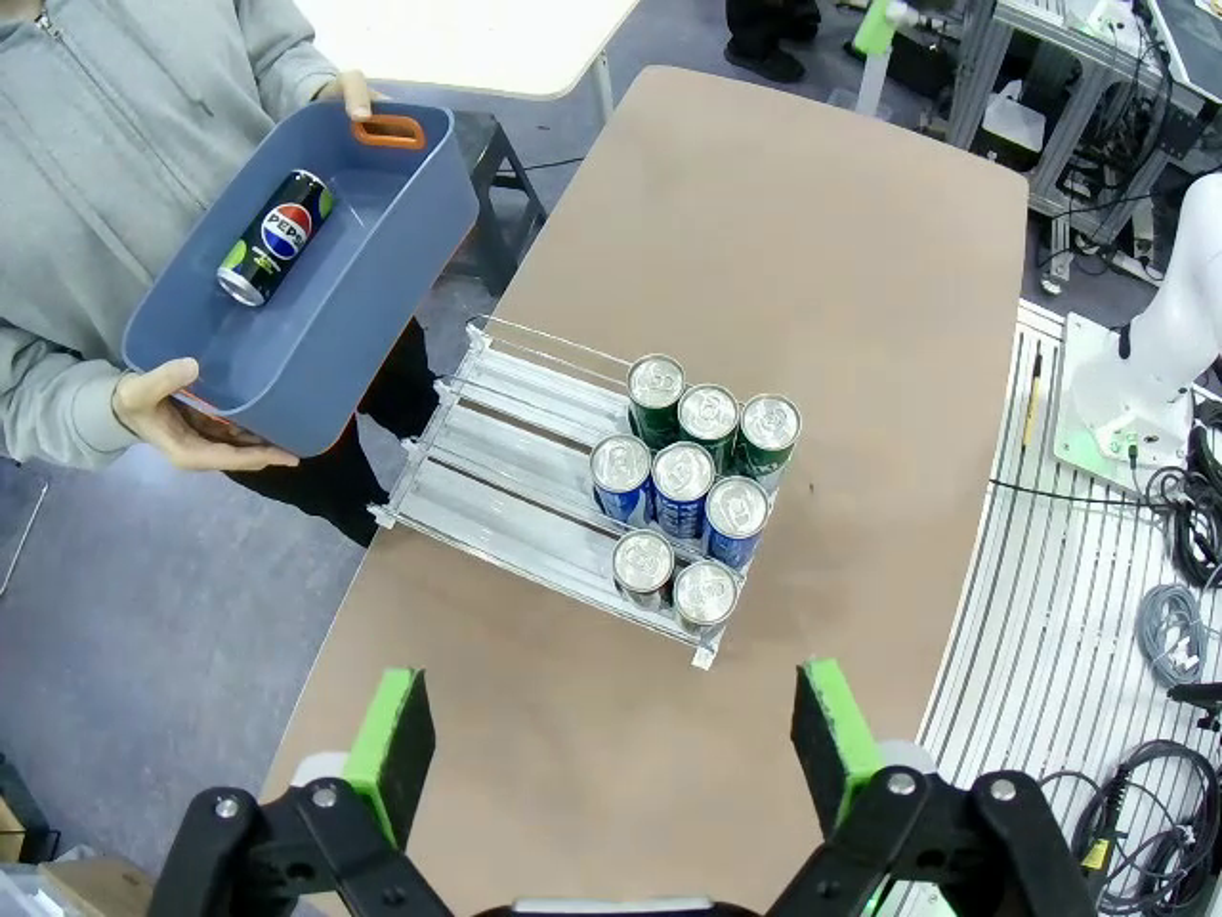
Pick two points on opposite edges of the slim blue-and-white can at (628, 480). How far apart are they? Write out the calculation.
True span ≈ 4.7 cm
Opposite edges: (593, 482), (650, 479)
Span in the image = √((650 − 593)² + (482 − 479)²) = 57 px
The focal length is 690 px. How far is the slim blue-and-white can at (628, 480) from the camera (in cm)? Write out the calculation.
Distance = focal length × true span / span in the image = 690 × 4.7 / 57 = 56.9 cm
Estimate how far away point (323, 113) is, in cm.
55.0
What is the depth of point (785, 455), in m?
0.580
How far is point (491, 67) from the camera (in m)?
0.966
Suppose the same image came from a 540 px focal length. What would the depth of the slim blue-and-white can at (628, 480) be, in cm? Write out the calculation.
Distance = focal length × true span / span in the image = 540 × 4.7 / 57 = 44.5 cm
